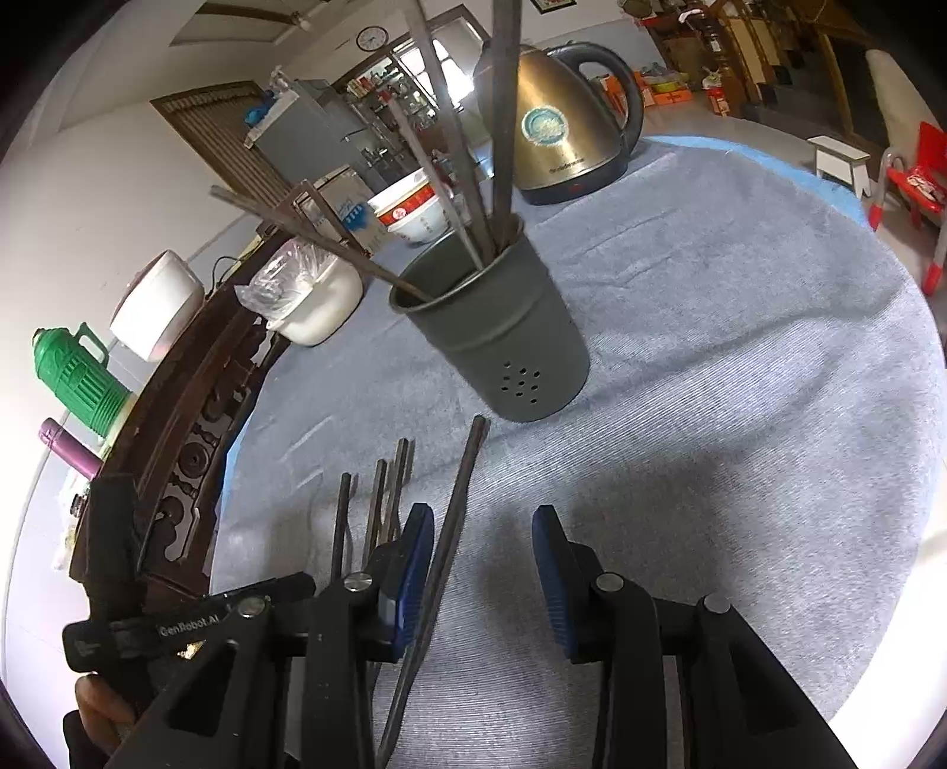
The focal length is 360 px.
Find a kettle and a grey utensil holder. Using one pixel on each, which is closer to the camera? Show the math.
Kettle: at (570, 145), depth ≈ 31.9 cm
Grey utensil holder: at (504, 326), depth ≈ 16.5 cm
Comparison: 16.5 < 31.9
Closer: grey utensil holder
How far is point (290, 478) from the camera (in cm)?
34.8
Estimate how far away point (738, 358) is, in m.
0.156
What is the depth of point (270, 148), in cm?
195.1
